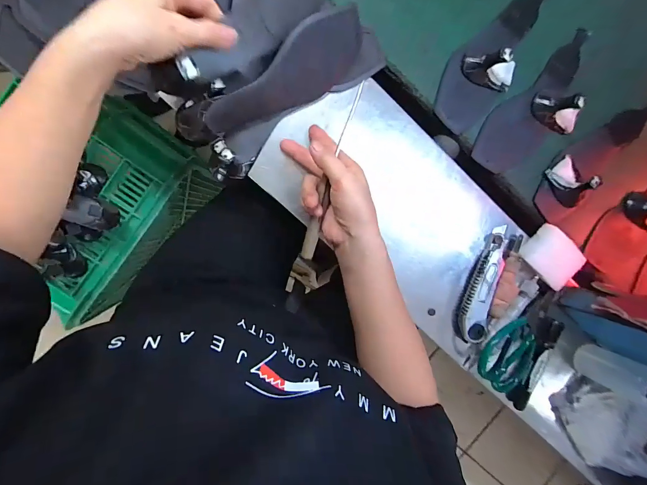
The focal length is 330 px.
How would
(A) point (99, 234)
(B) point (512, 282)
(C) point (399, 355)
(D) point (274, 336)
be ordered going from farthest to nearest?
(A) point (99, 234)
(B) point (512, 282)
(C) point (399, 355)
(D) point (274, 336)

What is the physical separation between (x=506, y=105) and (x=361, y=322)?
14.50 inches

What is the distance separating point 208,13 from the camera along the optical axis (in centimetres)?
31.0

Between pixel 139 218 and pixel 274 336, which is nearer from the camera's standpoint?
pixel 274 336

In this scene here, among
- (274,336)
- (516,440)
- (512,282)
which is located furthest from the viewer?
(516,440)

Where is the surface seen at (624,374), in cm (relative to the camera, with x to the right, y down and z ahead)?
(38.3, 16.8, 42.6)

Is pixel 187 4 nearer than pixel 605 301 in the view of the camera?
Yes

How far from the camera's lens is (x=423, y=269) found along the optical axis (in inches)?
18.29

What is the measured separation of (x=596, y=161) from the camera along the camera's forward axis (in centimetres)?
48.6

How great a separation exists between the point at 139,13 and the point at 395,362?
0.400 meters

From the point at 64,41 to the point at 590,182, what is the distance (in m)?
0.592

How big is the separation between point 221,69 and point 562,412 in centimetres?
63.2

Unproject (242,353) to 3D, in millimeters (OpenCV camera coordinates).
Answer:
(-61, 83, 250)

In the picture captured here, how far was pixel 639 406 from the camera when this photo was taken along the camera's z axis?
41.6 cm

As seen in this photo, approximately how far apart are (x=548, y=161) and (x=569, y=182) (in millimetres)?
41

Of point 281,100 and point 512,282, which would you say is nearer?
point 281,100

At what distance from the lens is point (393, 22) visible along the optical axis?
0.533 meters

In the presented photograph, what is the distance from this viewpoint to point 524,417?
49.4cm

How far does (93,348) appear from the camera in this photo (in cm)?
22.1

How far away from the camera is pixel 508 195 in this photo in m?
0.474

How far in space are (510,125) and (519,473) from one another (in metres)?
1.474

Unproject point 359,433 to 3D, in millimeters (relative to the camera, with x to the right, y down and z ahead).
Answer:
(27, 144, 254)

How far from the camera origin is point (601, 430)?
0.450 meters
